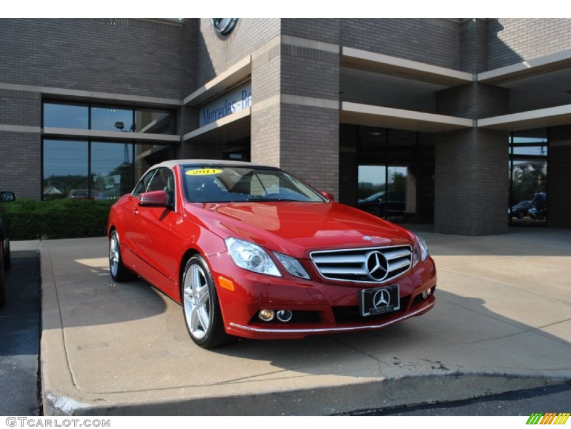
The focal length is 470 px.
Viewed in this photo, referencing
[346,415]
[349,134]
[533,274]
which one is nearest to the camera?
[346,415]

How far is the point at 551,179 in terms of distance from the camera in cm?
1591

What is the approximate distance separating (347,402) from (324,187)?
7305mm

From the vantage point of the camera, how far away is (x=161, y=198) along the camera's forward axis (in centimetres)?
445

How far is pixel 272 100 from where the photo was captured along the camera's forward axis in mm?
9688

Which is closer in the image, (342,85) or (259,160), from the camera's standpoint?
(259,160)

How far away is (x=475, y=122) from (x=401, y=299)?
9.59 metres

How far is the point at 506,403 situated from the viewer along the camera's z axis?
324 cm

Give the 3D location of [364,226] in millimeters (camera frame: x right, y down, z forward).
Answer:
(668, 103, 3959)

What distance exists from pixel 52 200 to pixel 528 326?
12.0m

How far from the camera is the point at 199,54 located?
14816 mm

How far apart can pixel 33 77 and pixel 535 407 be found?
47.5 feet

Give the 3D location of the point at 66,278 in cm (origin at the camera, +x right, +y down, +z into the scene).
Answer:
(-302, 88, 647)

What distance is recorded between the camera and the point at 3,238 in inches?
206

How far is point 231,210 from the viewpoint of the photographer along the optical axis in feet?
13.4

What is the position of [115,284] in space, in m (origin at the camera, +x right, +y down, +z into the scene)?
(-2.23, 0.91, 6.13)

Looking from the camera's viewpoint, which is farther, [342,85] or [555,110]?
[342,85]

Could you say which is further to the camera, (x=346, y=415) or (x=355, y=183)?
(x=355, y=183)

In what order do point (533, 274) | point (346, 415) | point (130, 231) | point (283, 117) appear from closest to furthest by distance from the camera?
point (346, 415)
point (130, 231)
point (533, 274)
point (283, 117)

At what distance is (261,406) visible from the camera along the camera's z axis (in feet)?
9.59

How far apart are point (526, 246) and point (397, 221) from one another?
7150 mm

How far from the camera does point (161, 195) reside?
4452 mm

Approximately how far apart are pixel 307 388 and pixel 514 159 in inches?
612
